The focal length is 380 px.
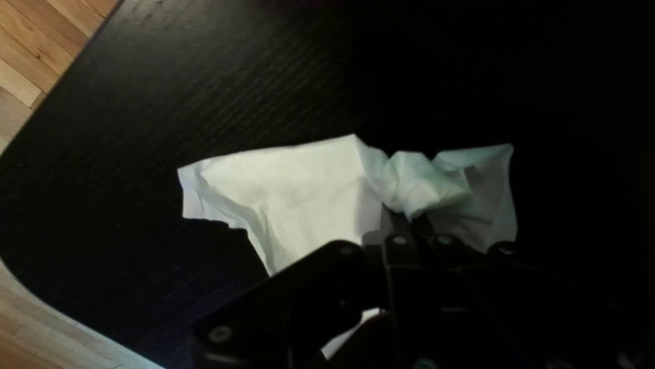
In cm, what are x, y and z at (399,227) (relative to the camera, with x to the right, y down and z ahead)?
(2.5, 1.5, 13.8)

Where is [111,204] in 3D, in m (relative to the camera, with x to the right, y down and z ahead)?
(-0.121, 0.010, 0.207)

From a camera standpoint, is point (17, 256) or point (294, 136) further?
point (17, 256)

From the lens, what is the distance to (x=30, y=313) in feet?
4.22

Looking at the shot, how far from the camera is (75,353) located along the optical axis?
54.75 inches

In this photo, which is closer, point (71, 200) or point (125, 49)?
point (125, 49)

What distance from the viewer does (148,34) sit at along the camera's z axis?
0.545 ft

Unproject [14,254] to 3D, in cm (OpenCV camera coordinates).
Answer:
(-18.6, 4.1, 22.1)

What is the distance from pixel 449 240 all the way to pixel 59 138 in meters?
0.19

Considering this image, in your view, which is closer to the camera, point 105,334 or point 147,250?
point 147,250

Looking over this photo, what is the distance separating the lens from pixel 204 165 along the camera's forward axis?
0.19 meters

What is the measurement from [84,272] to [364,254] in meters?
0.20

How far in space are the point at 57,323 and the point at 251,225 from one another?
4.963 ft

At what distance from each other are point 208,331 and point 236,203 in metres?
0.11

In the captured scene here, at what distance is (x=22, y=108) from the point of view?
3.072ft

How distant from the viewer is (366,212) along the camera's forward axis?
0.18 metres

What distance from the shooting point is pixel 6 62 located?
0.88 m

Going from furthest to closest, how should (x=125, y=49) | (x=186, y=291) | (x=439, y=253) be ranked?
(x=186, y=291), (x=125, y=49), (x=439, y=253)

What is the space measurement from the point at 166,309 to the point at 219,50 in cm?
17.1

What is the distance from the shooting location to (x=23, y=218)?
209 mm

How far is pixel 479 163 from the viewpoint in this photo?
0.562 feet

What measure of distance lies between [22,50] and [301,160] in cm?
102.3

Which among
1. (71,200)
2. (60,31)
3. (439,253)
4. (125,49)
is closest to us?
(439,253)
